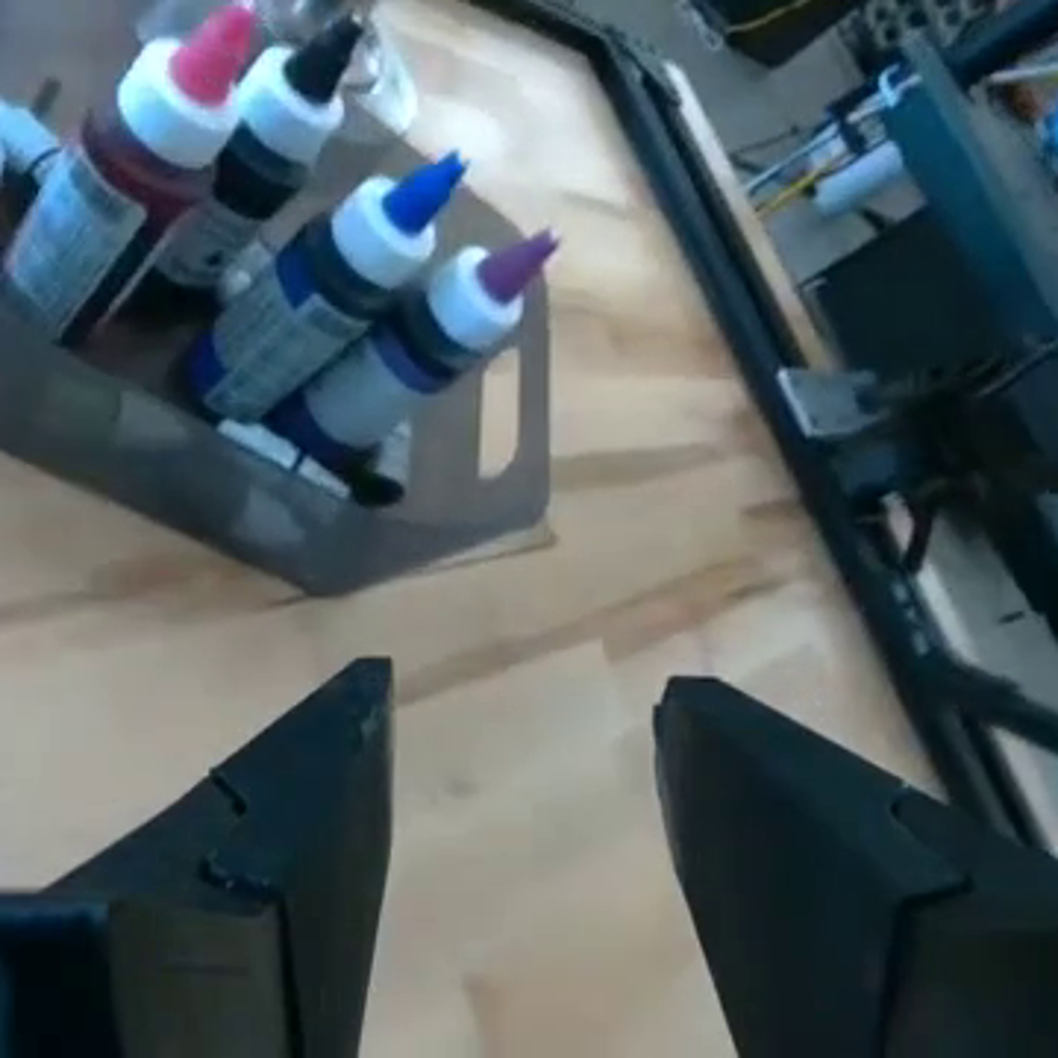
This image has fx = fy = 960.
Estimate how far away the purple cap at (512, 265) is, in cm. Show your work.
Actual size ≈ 2.4 cm
Edges: (487, 290), (548, 230)
Size in pixels = sqrt((548 - 487)^2 + (290 - 230)^2) = 86 px
Distance = focal length * actual size / size in pixels = 960 * 2.4 / 86 = 26.8 cm
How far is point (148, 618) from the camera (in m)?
0.279
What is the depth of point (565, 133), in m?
0.620
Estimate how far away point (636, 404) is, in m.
0.534
